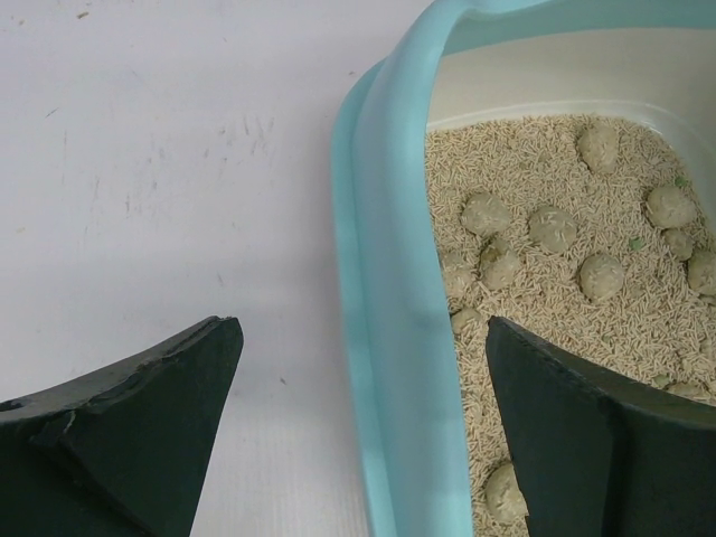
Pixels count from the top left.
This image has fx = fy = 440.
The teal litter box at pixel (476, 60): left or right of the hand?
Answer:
Should be right.
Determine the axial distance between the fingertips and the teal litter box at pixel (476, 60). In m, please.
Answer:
Roughly 0.208 m.
